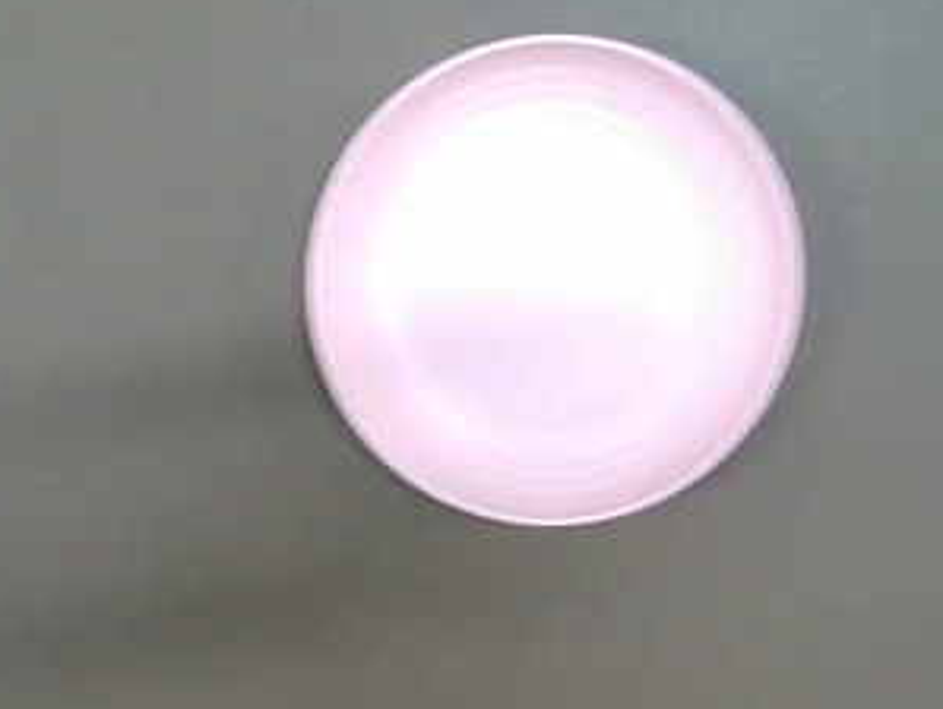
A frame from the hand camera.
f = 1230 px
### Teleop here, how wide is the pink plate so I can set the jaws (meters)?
The width of the pink plate is 0.200 m.

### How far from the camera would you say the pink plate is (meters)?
The pink plate is at a depth of 0.512 m.

